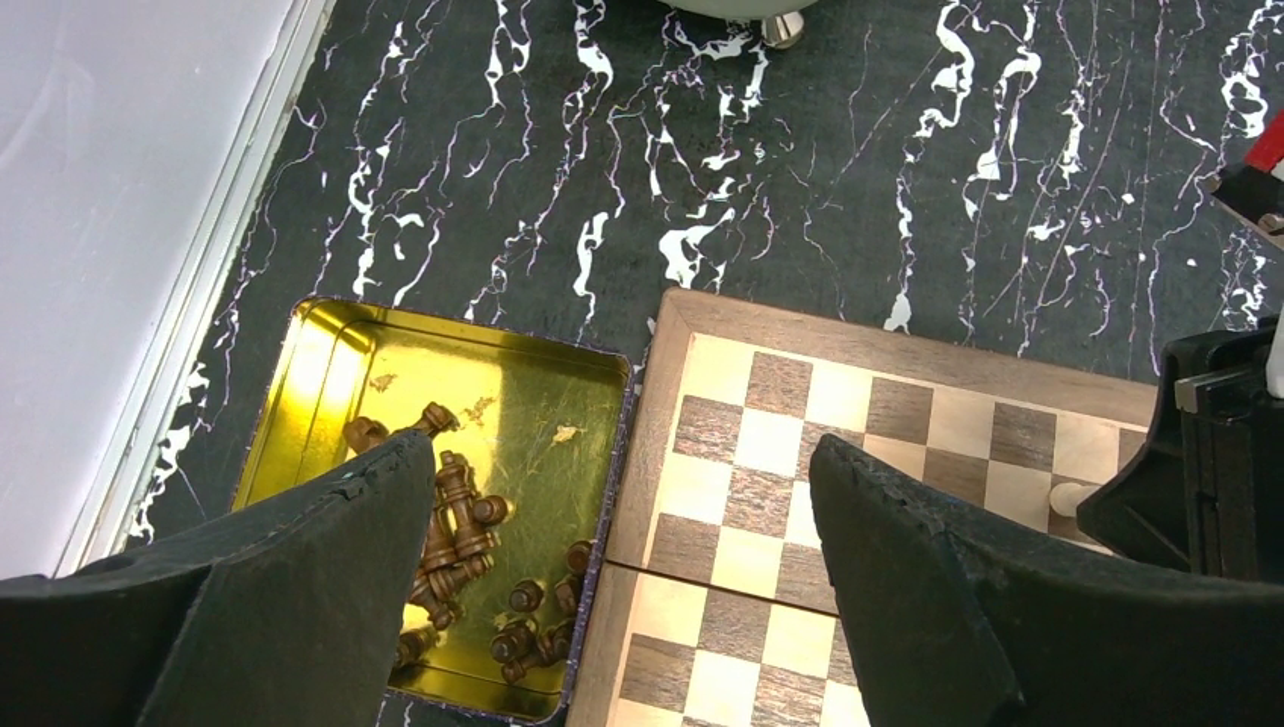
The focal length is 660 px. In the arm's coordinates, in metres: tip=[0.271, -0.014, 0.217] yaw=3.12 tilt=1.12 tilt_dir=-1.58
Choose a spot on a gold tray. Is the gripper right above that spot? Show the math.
Gold tray: at (371, 362)
Spot straight below the gripper: (633, 493)
Offset right in the image ≈ -0.147 m
Offset up in the image ≈ 0.073 m
Image right, in the arm's axes = (cos(yaw), sin(yaw)) = (cos(3.12), sin(3.12)) = (-1.000, 0.022)
Image up, in the arm's axes = (-sin(yaw), cos(yaw)) = (-0.022, -1.000)
Move = offset right × image right + offset up × image up = -0.147 × (-1.000, 0.022) + 0.073 × (-0.022, -1.000) = (0.145, -0.076) m
Target = tip + move = (0.271, -0.014) + (0.145, -0.076) = (0.416, -0.090) m
Length of the move = √(0.145² + (-0.076)²) = 0.164 m
Lined up (within 0.02 m)? 0.164 ≥ 0.02, so no
